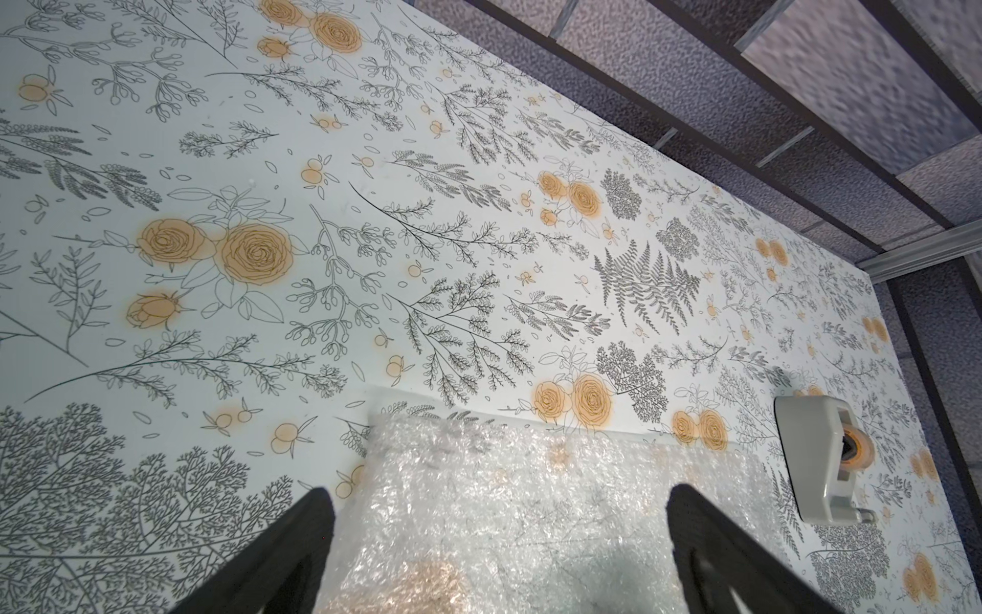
Query: What is the separation between the fingertips and the bubble wrap located at (x=496, y=517), in cm? Just the number.
Result: 14.9
Query: To grab the tape roll located at (x=857, y=444), do I steer left or right?
Result: right
Query: Moving forward 10 centimeters along where it's aimed, does the hand stay short of the tape roll located at (x=857, y=444)? Reply YES or NO.
Result: YES
